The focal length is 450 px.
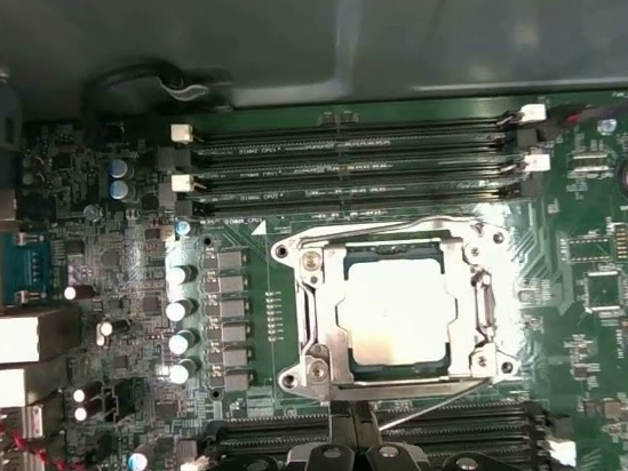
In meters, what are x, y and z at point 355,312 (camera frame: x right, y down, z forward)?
(0.017, 0.032, 0.188)

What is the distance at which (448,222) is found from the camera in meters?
0.19

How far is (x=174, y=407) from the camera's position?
19.8cm

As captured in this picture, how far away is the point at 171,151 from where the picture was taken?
0.642 ft

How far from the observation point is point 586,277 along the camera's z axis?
0.19 m

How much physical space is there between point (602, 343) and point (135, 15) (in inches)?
8.54

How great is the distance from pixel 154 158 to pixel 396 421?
0.502ft

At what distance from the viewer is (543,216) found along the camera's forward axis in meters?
0.19

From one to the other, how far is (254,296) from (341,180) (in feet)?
0.21

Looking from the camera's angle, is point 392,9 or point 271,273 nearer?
point 392,9

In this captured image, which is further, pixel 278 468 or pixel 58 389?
pixel 58 389

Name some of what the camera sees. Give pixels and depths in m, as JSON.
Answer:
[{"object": "cpu cover", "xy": [315, 316], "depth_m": 0.192}, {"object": "thin locking lever", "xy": [444, 401], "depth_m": 0.192}]

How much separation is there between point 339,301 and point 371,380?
36 millimetres

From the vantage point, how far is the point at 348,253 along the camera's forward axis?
0.19 m

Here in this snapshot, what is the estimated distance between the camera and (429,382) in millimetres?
191

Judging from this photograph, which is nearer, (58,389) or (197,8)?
(197,8)

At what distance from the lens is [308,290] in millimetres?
191

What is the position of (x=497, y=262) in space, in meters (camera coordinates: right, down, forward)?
(0.080, 0.012, 0.193)
